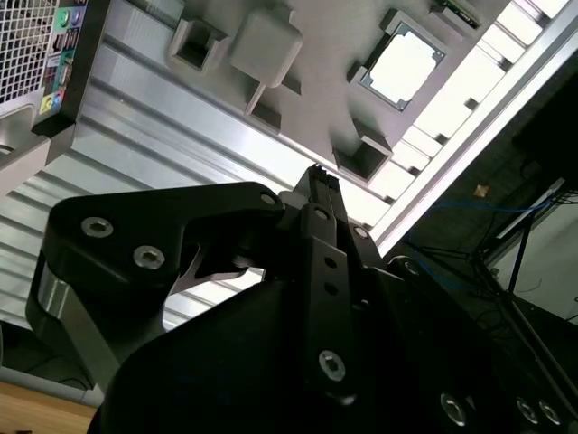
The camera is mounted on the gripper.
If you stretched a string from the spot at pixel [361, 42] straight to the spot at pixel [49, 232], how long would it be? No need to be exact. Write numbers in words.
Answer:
twenty-eight centimetres
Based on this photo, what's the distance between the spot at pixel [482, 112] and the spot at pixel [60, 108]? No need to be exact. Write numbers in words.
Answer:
thirty-eight centimetres
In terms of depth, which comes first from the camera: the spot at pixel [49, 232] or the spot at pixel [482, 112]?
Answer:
the spot at pixel [49, 232]
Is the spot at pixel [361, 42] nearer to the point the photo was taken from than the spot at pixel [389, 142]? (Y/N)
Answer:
Y
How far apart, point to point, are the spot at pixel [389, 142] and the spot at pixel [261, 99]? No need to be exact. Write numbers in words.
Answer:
thirteen centimetres
